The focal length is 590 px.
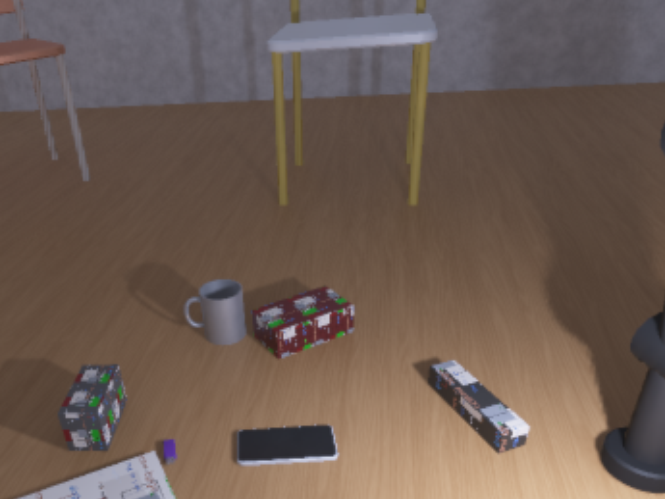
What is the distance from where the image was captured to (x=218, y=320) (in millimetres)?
1137

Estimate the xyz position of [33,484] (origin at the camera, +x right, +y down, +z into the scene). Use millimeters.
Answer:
(-458, 359, 814)

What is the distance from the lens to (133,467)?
83.7 cm

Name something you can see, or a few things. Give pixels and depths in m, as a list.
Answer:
- mug [220, 313]: 1.130 m
- box [478, 407]: 0.951 m
- phone [286, 446]: 0.901 m

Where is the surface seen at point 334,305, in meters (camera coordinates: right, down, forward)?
(-0.003, 0.112, 1.183)

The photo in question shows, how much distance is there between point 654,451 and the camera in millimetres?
851

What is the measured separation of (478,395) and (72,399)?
0.650 m

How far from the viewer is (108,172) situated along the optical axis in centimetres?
219.5

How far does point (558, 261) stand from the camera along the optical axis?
1.486 m

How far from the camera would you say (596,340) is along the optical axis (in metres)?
1.193

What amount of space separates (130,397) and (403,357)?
51.3 centimetres

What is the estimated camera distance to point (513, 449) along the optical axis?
3.031 feet

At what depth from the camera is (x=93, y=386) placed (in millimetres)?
909
